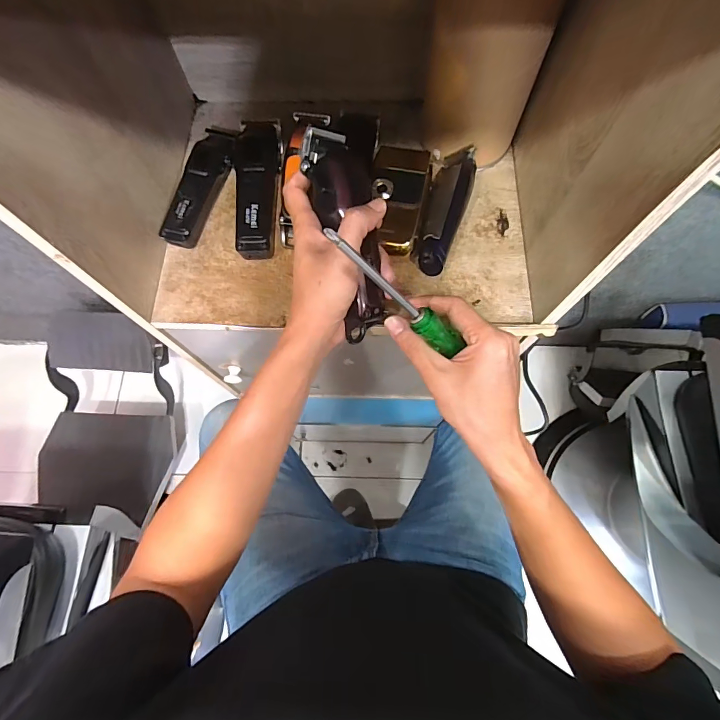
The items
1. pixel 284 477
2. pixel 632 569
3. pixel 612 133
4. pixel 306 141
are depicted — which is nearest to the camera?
pixel 612 133

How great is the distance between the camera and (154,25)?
0.384 meters

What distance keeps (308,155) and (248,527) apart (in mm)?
330

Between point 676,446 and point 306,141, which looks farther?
point 676,446

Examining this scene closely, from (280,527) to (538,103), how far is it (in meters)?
0.609

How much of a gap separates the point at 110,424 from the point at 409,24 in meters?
1.073

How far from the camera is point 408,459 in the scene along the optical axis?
1.201m

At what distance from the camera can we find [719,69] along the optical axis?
0.186m

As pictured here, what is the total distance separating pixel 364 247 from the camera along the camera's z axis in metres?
0.339

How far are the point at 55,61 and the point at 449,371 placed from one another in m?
0.354

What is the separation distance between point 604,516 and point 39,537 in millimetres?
1237

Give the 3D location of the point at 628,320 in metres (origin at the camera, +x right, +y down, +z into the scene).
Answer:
(0.686, -0.101, 1.033)

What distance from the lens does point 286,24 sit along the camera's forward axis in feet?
1.350

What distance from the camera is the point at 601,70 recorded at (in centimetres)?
28.2

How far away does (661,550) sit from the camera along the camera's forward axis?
63.7 centimetres

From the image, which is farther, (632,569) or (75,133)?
(632,569)

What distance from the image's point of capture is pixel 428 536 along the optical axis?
600mm

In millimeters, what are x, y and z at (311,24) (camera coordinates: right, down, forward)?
(-50, -343, 413)

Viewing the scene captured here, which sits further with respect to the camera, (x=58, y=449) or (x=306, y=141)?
(x=58, y=449)

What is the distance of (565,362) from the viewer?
1229mm

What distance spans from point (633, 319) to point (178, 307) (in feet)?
3.536

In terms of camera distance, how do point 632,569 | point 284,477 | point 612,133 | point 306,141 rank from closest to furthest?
point 612,133 → point 306,141 → point 284,477 → point 632,569

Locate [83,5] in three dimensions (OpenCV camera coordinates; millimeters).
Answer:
(-198, -253, 289)
